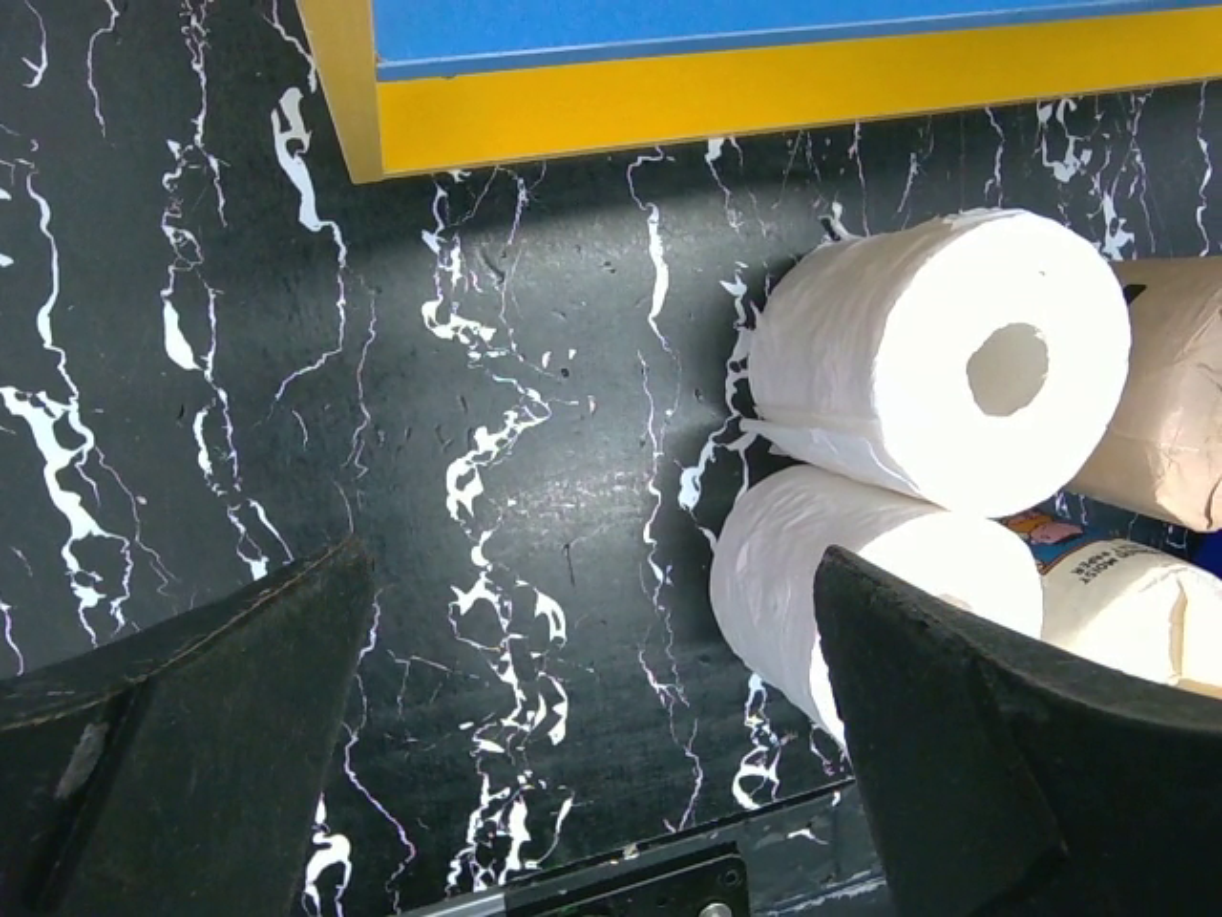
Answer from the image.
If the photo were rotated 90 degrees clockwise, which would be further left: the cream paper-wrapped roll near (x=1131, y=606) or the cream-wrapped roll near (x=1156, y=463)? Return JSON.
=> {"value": "the cream paper-wrapped roll"}
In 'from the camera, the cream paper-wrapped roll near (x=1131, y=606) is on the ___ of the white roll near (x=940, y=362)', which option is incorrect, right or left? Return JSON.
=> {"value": "left"}
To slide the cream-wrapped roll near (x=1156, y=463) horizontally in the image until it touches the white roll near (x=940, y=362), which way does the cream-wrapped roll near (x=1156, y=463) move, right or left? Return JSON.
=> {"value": "left"}
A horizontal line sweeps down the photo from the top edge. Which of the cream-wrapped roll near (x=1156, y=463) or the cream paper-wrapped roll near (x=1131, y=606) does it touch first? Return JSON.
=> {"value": "the cream-wrapped roll"}
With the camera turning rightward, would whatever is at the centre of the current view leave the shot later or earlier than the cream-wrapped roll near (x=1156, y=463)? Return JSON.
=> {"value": "earlier"}
